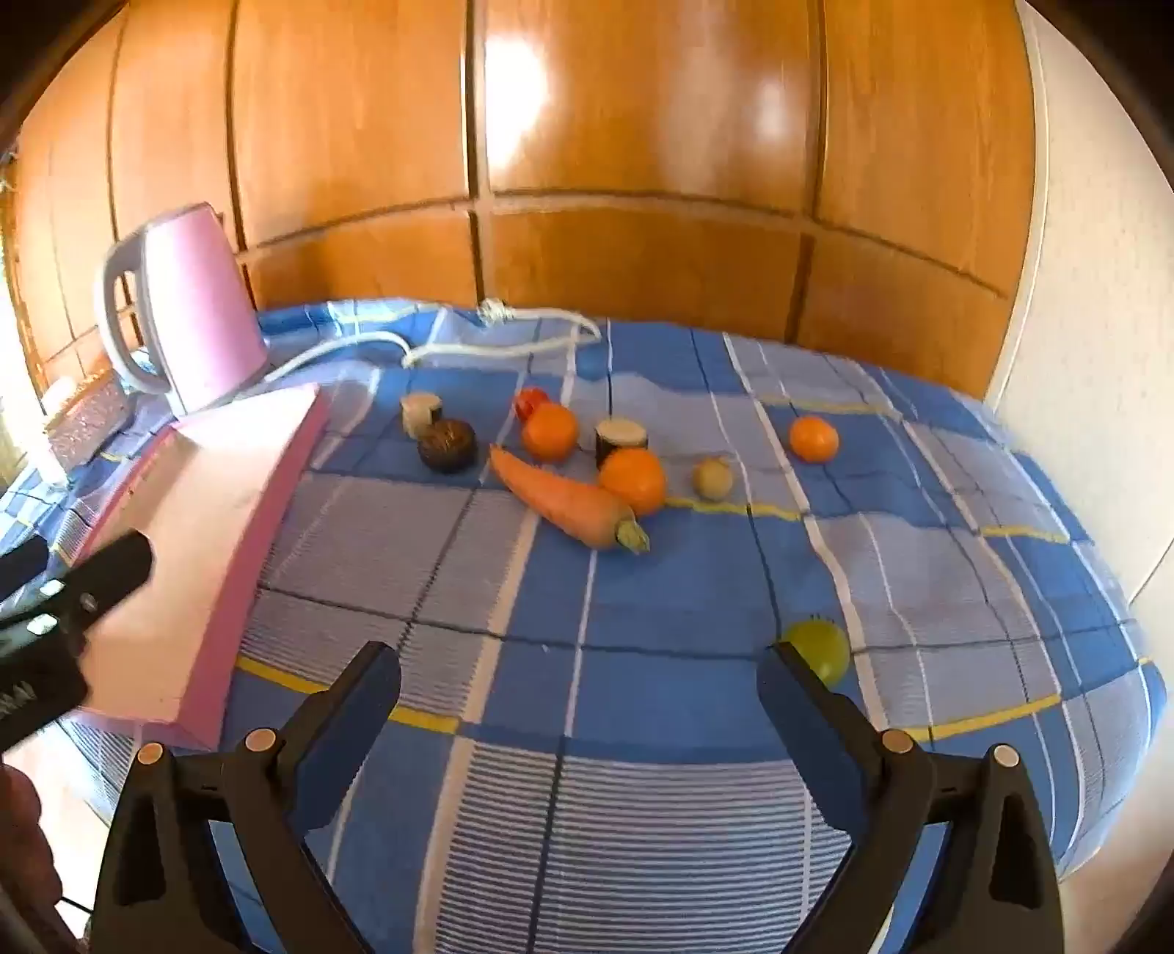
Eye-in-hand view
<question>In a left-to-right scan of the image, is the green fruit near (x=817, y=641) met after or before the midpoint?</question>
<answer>after</answer>
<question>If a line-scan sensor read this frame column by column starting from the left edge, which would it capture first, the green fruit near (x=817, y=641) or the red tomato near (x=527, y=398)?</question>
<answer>the red tomato</answer>
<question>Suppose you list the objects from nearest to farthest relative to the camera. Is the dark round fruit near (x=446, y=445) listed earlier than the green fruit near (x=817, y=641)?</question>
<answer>no</answer>
